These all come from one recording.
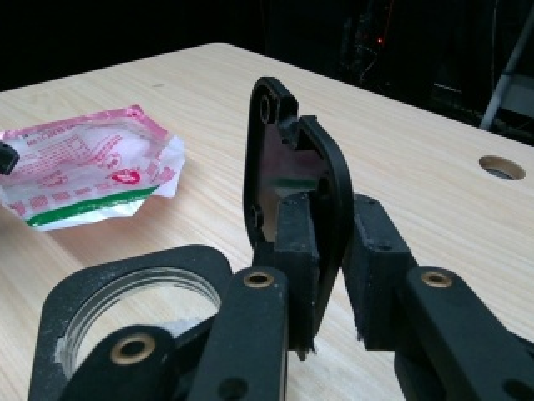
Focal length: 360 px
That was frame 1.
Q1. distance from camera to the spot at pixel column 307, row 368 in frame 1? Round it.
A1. 0.21 metres

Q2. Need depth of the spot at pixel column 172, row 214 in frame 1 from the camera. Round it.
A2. 0.31 metres

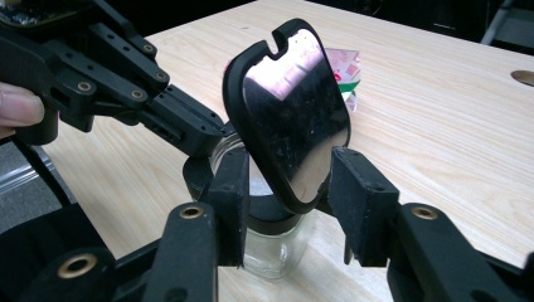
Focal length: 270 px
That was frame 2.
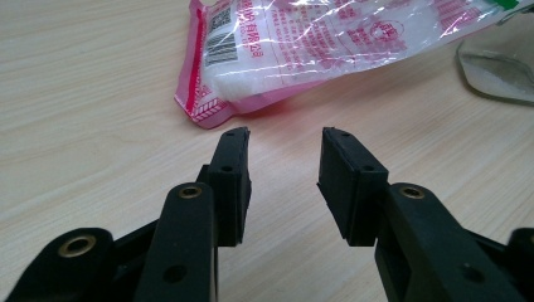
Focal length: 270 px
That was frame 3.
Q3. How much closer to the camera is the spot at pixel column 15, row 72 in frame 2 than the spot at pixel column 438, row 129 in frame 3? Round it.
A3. 0.07 metres

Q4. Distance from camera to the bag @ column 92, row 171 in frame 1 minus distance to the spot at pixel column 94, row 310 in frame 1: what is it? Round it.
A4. 0.13 metres

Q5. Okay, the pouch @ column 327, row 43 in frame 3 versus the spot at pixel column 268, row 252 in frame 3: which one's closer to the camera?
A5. The spot at pixel column 268, row 252 in frame 3

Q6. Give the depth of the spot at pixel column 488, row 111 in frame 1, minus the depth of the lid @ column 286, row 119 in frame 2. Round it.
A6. 1.32 metres

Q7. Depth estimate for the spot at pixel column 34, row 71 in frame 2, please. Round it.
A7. 0.12 metres

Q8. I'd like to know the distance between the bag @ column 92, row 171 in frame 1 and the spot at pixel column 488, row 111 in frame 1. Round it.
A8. 1.62 metres

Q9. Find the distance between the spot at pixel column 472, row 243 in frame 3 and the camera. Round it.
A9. 0.06 metres

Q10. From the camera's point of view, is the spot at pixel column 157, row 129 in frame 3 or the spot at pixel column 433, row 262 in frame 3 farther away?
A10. The spot at pixel column 157, row 129 in frame 3

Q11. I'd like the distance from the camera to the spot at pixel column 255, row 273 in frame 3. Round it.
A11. 0.13 metres

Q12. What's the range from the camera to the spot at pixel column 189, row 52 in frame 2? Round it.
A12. 0.46 metres

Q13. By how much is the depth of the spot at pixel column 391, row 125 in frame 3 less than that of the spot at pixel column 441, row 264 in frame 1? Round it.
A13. 0.08 metres

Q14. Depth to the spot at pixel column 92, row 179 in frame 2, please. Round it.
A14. 0.26 metres

